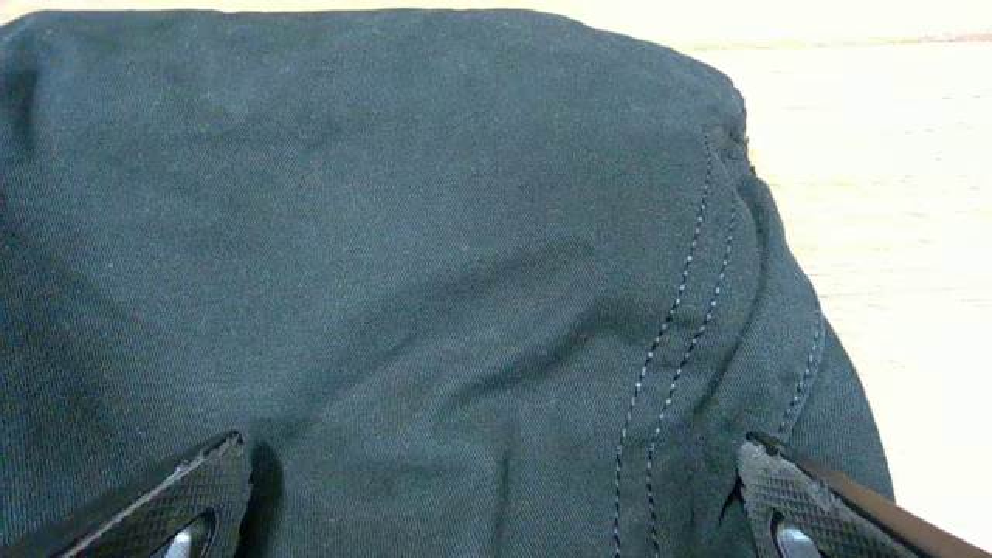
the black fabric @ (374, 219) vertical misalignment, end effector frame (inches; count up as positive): 1.1
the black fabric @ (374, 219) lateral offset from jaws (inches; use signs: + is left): 1.2
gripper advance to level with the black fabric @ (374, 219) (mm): 55
